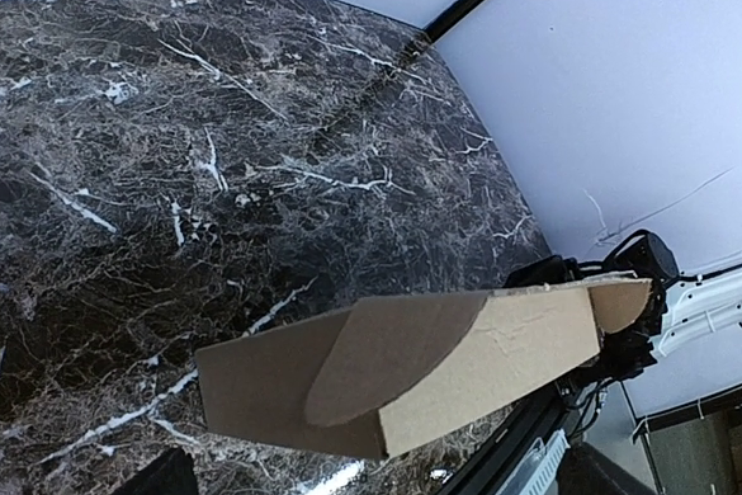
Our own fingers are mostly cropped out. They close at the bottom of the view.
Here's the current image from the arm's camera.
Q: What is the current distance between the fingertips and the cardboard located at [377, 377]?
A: The gap is 0.069 metres.
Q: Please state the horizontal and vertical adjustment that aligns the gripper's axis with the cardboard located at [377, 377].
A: Shift 0.001 metres left and 0.024 metres down.
